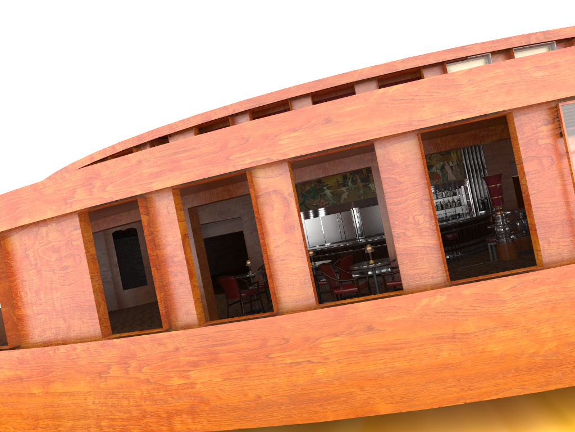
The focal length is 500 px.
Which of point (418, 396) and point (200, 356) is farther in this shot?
point (200, 356)

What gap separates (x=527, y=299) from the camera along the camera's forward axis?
14.6 feet

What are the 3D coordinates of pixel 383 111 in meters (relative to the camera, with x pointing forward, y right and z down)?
(4.57, 0.88, -1.02)

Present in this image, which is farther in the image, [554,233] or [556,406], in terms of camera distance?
[556,406]

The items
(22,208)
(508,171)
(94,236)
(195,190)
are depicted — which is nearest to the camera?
(22,208)

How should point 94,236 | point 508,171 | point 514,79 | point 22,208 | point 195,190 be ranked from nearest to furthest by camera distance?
point 514,79 < point 22,208 < point 195,190 < point 94,236 < point 508,171

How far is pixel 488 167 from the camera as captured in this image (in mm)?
16397

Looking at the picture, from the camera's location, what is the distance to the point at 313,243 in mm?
16886

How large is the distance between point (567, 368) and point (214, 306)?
5.37 m

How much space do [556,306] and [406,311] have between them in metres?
1.31

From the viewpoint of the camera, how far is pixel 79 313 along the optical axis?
19.4 feet

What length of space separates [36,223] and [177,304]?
221 cm

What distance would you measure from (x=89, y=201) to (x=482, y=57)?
580 cm

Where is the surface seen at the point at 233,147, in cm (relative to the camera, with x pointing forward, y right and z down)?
(487, -52, -73)

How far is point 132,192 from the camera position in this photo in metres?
5.23

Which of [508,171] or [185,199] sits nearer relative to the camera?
[185,199]

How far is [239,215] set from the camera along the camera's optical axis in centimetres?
1639

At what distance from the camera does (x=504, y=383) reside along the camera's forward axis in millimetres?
4486

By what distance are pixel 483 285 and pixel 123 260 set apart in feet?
74.9

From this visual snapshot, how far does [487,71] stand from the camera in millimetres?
4463

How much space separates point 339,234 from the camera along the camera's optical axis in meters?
16.9

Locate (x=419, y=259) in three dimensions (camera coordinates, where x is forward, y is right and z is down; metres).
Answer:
(4.77, 1.26, 0.34)

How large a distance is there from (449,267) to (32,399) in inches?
387
